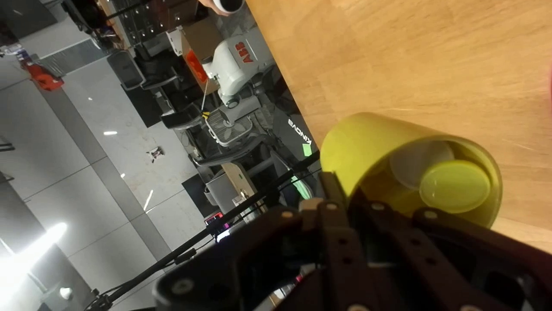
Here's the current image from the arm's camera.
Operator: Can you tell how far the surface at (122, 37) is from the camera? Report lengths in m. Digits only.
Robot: 3.041
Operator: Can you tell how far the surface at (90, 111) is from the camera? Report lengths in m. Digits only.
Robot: 4.904
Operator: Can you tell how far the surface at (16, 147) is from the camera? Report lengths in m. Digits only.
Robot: 4.599
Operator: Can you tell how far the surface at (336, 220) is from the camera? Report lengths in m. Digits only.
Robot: 0.118
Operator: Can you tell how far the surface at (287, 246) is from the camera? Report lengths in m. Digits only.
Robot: 0.120
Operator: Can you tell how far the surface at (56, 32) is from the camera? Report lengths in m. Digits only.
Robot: 3.667
